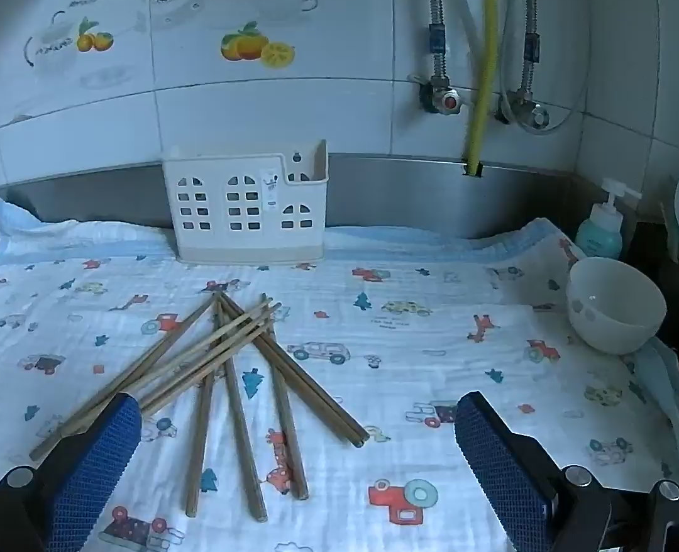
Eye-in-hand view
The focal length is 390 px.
the depth at point 200,235?
[a] 12.3 inches [b] 8.6 inches [c] 17.8 inches
Answer: c
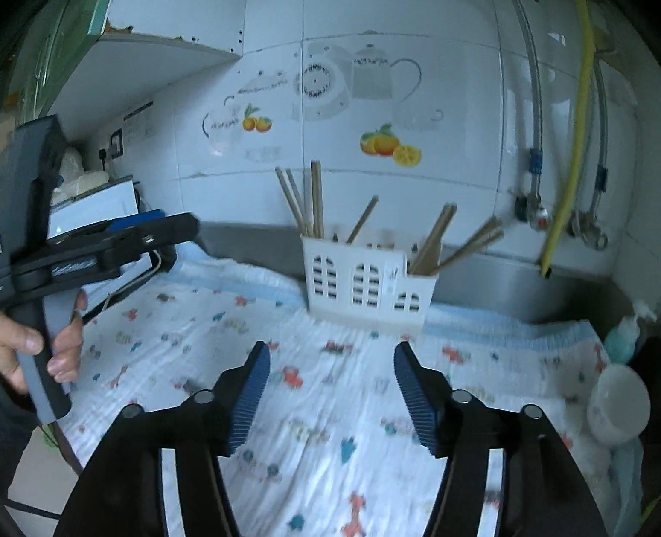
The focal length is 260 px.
the depth at point 514,146?
[a] 26.1 inches [b] 12.1 inches
Answer: b
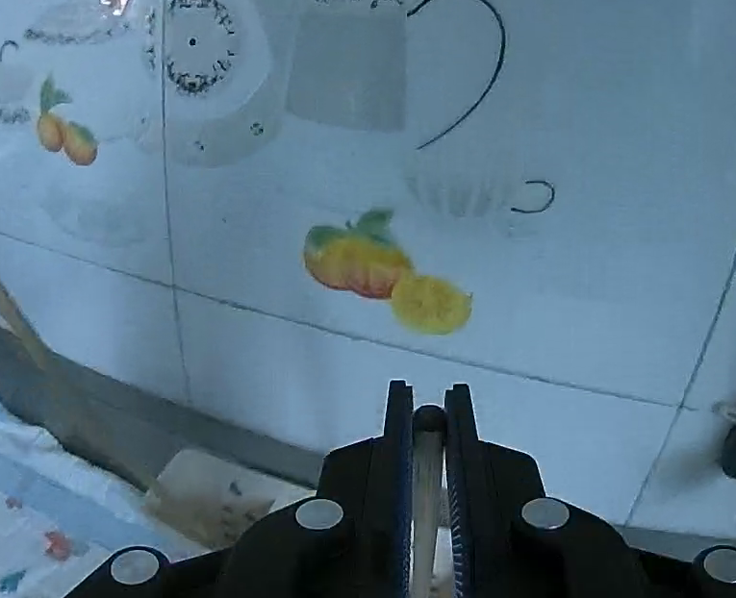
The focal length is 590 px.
the depth at point 202,29?
[a] 11.7 inches [b] 7.5 inches
Answer: a
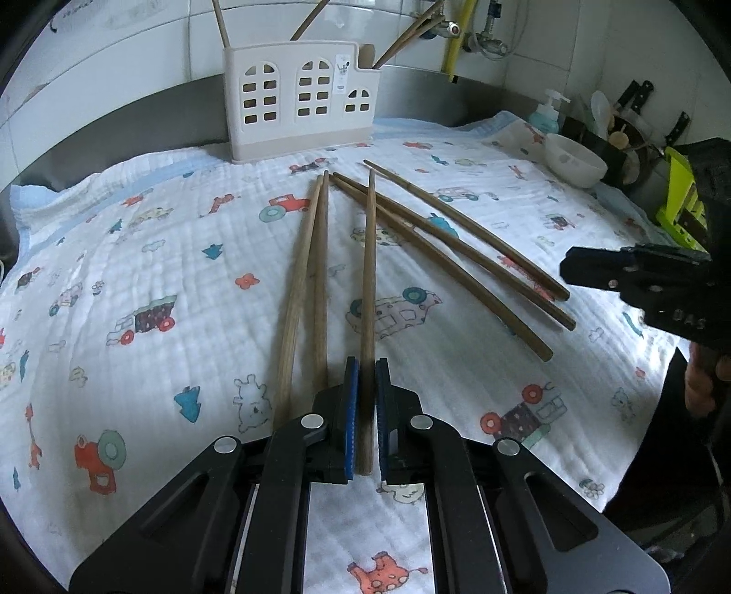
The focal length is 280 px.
the depth at point 519,469?
[a] 2.2 inches [b] 4.4 inches
Answer: a
